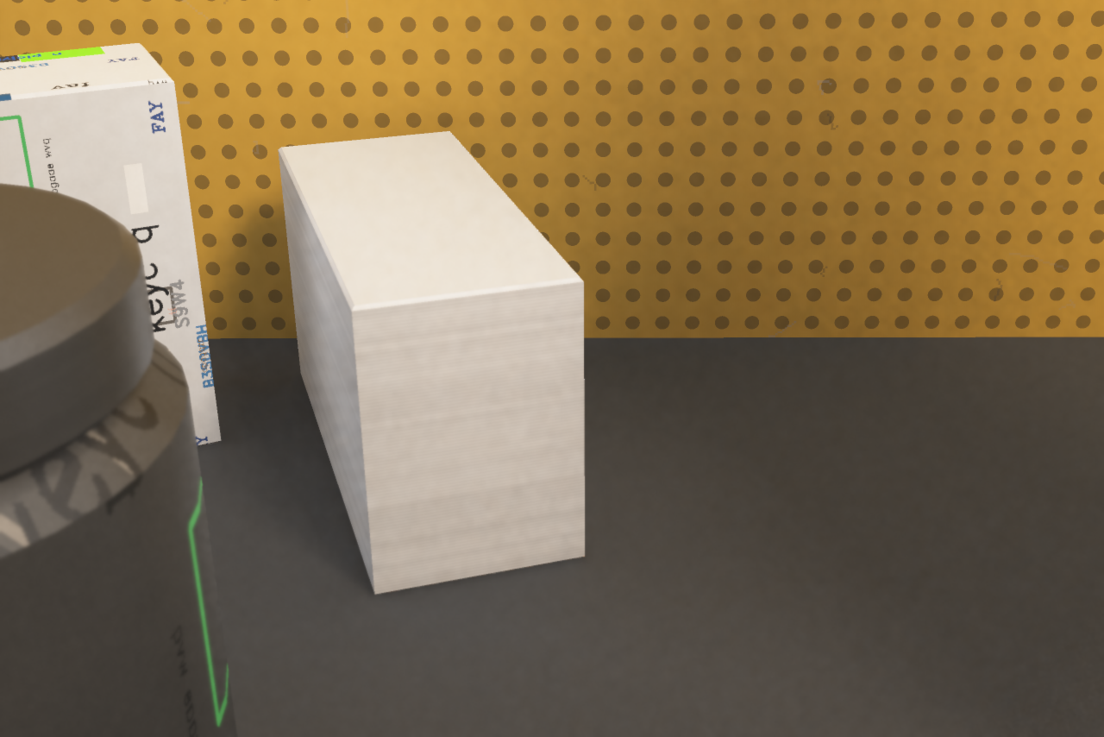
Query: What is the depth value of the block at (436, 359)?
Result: 25.8 centimeters.
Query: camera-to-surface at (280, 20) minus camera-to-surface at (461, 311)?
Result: 9.7 centimeters.
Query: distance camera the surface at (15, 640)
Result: 14.5 centimeters.
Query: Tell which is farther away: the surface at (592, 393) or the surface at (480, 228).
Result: The surface at (592, 393).
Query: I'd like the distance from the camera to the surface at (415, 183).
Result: 31.3 centimeters.
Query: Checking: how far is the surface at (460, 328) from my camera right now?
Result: 25.6 centimeters.
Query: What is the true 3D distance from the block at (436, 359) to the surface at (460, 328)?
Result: 0.7 centimeters.
